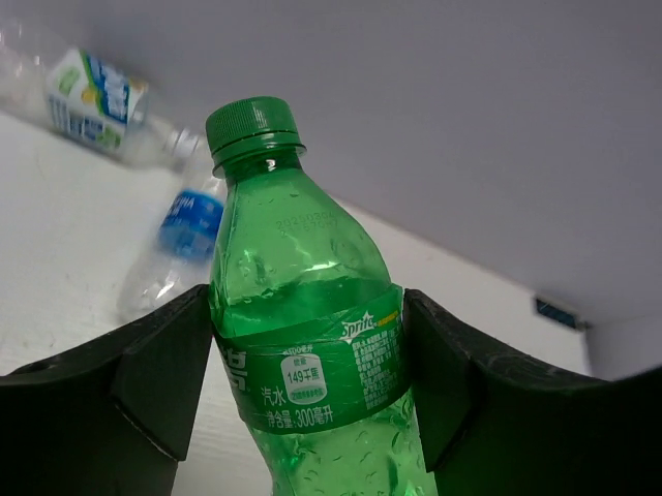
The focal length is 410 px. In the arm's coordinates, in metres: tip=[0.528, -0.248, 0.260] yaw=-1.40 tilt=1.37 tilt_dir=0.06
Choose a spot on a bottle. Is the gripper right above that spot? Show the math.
Bottle: at (306, 304)
Where the gripper would land: (308, 297)
Error right in the image ≈ -0.018 m
Error up in the image ≈ -0.016 m
Image right, in the arm's axes = (cos(yaw), sin(yaw)) = (cos(-1.40), sin(-1.40)) = (0.170, -0.985)
Image up, in the arm's axes = (-sin(yaw), cos(yaw)) = (0.985, 0.170)
Move = error right × image right + error up × image up = -0.018 × (0.170, -0.985) + (-0.016) × (0.985, 0.170) = (-0.019, 0.015) m
Target = tip + move = (0.528, -0.248) + (-0.019, 0.015) = (0.509, -0.233) m
Distance to move = √((-0.019)² + 0.015²) = 0.024 m
Lined up (within 0.02 m)? 0.024 ≥ 0.02, so no
